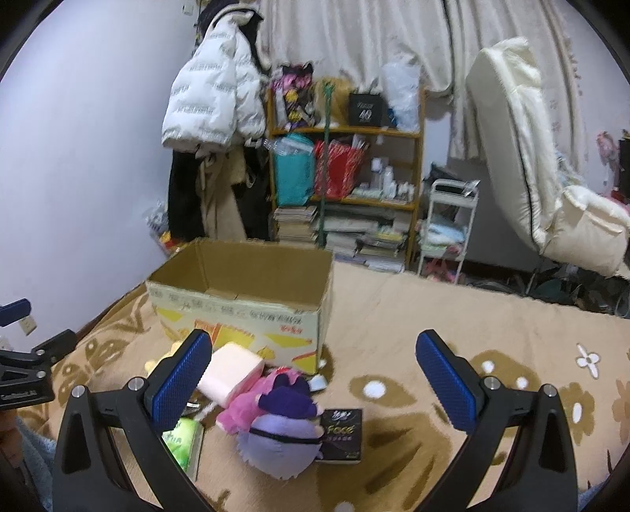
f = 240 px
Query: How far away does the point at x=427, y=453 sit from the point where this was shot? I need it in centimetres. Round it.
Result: 18cm
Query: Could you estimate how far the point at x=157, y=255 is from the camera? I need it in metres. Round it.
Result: 1.16m
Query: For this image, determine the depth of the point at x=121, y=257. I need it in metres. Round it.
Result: 0.95m
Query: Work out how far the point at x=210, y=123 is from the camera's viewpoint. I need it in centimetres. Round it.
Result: 72cm
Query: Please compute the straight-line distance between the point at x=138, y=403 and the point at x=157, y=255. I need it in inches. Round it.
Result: 55in
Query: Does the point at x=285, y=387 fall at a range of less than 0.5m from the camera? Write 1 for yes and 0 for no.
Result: 1
